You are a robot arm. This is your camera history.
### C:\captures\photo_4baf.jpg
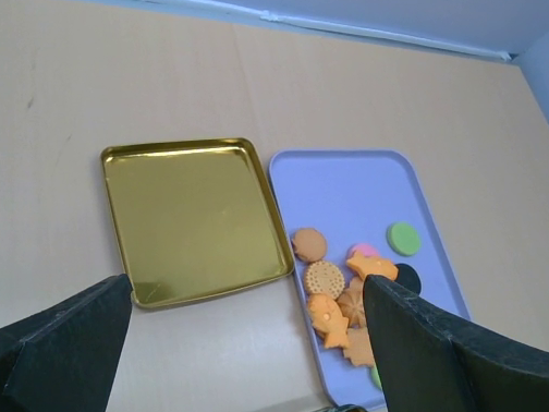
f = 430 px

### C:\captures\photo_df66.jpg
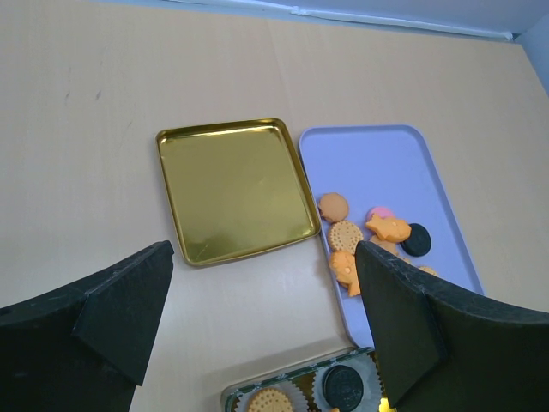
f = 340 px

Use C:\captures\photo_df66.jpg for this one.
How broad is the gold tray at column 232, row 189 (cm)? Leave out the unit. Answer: 17.8
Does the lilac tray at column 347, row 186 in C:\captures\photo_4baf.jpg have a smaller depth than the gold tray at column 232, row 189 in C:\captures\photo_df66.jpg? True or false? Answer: false
